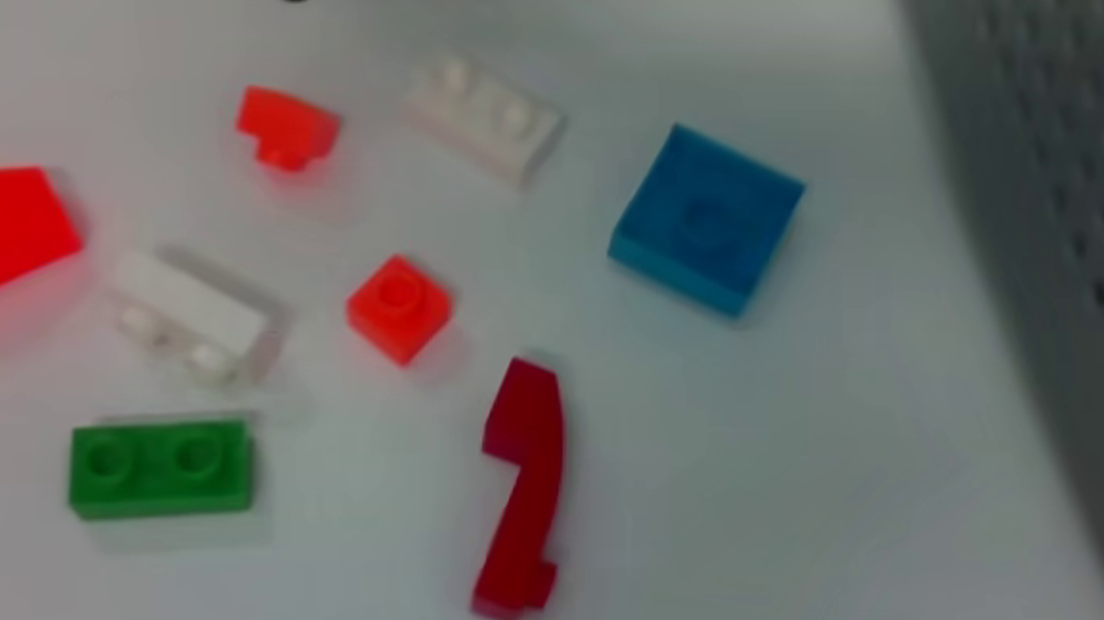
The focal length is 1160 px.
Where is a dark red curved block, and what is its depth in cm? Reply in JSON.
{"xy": [523, 433], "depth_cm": 22.2}
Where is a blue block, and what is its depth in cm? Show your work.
Location: (703, 224)
Edge pixels: (672, 285), (738, 154)
Size in the image = √((738 − 672)² + (285 − 154)²) = 147 px
True size ≈ 3.3 cm
Depth = focal length × true size ÷ size in the image = 1160 × 3.3 ÷ 147 = 26.0 cm
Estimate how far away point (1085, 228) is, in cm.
21.4
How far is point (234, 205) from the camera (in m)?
0.25
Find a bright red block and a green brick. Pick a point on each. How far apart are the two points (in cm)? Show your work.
Bright red block: at (293, 132), depth ≈ 24.3 cm
Green brick: at (188, 467), depth ≈ 21.8 cm
Gap across the image ≈ 7.0 cm
Depth gap = 24.3 − 21.8 = 2.5 cm
Distance = √(gap across the image² + depth gap²) = √(7.0² + 2.5²) = 7.4 cm
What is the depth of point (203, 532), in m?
0.22
